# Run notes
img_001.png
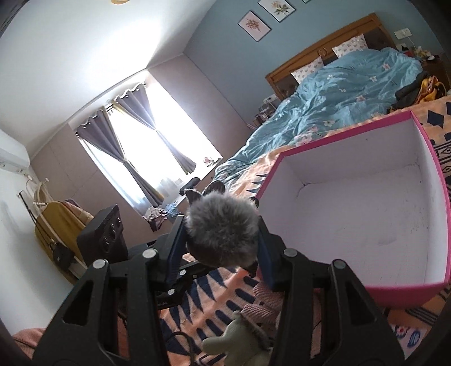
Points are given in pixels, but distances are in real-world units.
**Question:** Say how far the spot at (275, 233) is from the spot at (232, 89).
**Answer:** roughly 2799 mm

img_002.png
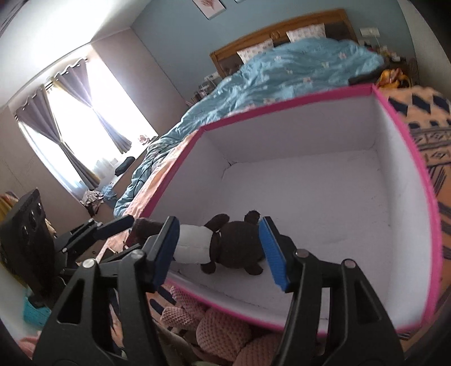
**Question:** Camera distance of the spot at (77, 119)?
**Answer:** roughly 1692 mm

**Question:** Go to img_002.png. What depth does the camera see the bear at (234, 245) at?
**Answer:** roughly 174 mm

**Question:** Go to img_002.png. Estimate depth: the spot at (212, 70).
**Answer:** roughly 2135 mm

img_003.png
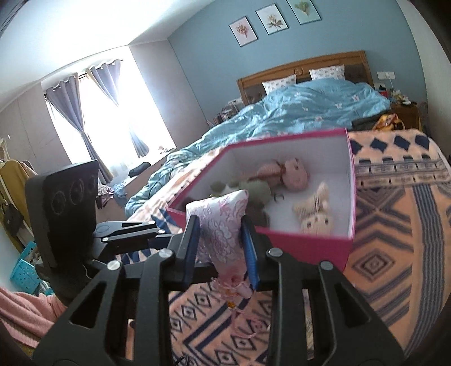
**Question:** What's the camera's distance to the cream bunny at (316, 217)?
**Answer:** roughly 228 mm

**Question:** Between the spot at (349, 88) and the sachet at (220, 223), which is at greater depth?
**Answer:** the spot at (349, 88)

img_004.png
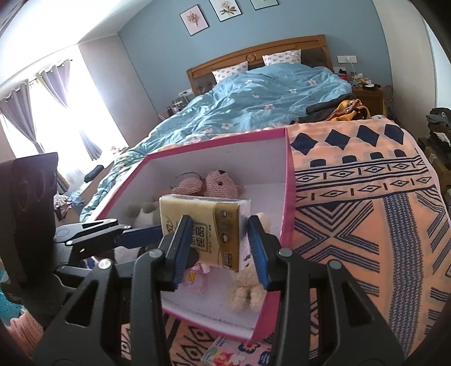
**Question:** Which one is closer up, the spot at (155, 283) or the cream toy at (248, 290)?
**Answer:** the spot at (155, 283)

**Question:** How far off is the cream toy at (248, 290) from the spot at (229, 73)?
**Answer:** roughly 1980 mm

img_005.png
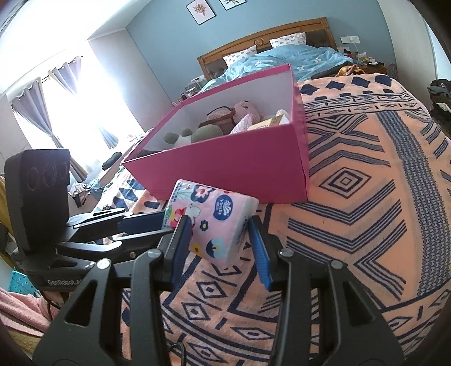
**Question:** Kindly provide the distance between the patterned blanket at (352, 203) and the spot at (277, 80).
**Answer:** roughly 266 mm

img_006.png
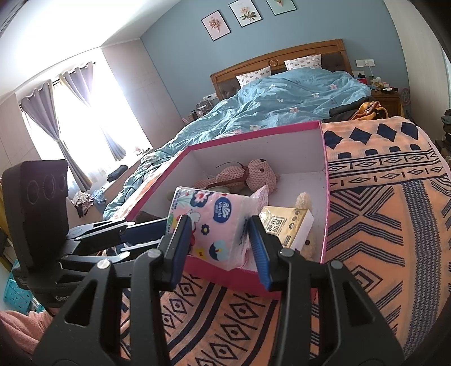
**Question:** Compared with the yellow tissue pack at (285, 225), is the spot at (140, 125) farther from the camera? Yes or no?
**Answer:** yes

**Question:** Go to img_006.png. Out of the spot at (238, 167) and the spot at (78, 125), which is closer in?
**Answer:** the spot at (238, 167)

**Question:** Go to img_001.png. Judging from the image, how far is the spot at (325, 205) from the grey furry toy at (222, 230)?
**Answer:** roughly 272 mm

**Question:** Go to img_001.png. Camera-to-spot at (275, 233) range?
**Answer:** roughly 304 mm

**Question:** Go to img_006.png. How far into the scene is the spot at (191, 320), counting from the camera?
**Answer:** roughly 178 mm

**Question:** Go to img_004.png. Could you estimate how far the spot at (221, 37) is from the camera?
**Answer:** roughly 1601 mm

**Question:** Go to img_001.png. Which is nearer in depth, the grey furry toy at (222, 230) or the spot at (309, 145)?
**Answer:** the grey furry toy at (222, 230)

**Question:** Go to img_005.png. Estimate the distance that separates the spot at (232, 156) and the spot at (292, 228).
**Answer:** roughly 103 mm

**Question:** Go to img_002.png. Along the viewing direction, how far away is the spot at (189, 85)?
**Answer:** roughly 2498 mm

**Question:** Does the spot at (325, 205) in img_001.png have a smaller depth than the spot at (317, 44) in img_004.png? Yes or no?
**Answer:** yes

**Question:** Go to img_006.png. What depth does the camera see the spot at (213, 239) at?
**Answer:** roughly 114 mm

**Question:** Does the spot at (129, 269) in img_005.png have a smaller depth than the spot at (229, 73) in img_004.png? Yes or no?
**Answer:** yes

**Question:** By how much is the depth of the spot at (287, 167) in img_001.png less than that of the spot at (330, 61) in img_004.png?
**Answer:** 864 mm

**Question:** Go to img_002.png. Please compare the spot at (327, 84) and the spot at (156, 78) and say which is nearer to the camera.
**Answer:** the spot at (327, 84)

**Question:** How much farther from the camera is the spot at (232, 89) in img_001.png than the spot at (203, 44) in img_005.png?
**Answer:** 742 mm

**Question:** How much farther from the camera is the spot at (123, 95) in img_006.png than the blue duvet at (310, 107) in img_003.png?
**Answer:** 982 mm

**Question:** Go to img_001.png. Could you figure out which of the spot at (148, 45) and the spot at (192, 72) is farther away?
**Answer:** the spot at (192, 72)

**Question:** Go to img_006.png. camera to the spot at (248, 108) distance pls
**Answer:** roughly 1151 mm

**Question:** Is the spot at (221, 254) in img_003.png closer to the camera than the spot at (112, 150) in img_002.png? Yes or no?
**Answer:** yes

